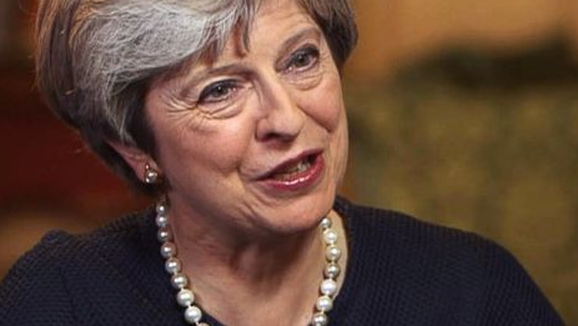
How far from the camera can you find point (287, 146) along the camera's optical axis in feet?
9.48

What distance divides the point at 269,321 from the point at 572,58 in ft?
29.5

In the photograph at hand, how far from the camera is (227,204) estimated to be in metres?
2.94

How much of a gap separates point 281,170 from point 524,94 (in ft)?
18.8

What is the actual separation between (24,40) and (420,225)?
40.3ft

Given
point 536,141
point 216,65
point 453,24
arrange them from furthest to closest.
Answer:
1. point 453,24
2. point 536,141
3. point 216,65

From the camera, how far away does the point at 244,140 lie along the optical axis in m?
2.88

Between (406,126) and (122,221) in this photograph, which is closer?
(122,221)

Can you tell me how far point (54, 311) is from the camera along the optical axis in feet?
9.71

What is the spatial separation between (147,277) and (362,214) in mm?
282

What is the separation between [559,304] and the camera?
8.70m

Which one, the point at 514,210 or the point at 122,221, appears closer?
the point at 122,221

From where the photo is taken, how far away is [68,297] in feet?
9.81

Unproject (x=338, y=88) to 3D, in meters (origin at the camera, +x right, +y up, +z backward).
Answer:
(0.04, 0.06, -2.98)

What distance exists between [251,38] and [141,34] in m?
0.09

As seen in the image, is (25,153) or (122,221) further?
(25,153)

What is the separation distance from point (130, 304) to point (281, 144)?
0.22m

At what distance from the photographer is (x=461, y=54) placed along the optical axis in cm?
957

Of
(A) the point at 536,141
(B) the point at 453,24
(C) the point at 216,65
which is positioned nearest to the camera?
(C) the point at 216,65

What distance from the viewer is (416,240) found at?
3.23 m

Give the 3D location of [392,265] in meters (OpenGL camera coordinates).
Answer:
(0.09, -0.09, -3.17)

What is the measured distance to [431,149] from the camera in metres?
8.55

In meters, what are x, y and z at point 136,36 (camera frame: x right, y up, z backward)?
(-0.12, 0.10, -2.81)
